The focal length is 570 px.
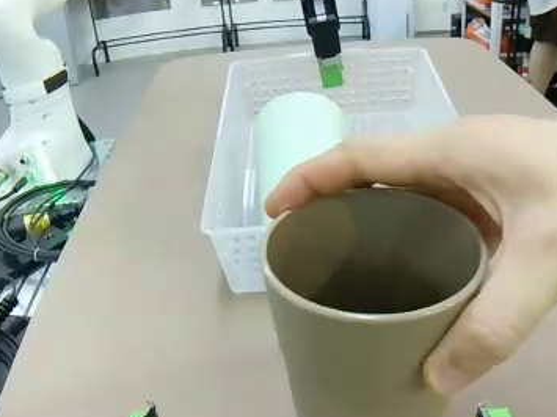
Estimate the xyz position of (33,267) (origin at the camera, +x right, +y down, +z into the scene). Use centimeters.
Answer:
(-34.1, 7.6, 74.3)

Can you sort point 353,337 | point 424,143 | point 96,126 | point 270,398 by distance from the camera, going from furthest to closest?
point 96,126
point 270,398
point 424,143
point 353,337

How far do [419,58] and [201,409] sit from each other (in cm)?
42.7

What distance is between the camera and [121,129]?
298.5 centimetres

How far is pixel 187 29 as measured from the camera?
13.236ft

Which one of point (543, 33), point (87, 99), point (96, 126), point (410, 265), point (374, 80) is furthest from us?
point (87, 99)

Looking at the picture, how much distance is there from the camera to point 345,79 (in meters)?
0.610

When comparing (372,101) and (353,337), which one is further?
(372,101)

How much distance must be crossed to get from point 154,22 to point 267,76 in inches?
146.51

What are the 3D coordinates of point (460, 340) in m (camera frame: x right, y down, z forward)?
(0.060, 0.043, 0.177)

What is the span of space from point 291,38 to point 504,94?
11.625 ft

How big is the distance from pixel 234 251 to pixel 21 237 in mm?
528

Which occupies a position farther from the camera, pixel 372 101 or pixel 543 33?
pixel 543 33

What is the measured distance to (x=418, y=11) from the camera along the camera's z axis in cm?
405.4

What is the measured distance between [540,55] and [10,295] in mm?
2287

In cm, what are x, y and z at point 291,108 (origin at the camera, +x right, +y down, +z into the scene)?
(1.0, -8.4, 47.9)

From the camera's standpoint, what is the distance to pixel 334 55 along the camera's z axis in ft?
1.825

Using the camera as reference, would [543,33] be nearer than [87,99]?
Yes

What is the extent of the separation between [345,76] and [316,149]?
0.634ft

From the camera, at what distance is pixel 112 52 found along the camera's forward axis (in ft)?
13.482

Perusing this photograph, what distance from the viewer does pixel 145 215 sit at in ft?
1.851

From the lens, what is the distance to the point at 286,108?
1.574 feet

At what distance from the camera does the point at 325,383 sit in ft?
0.667
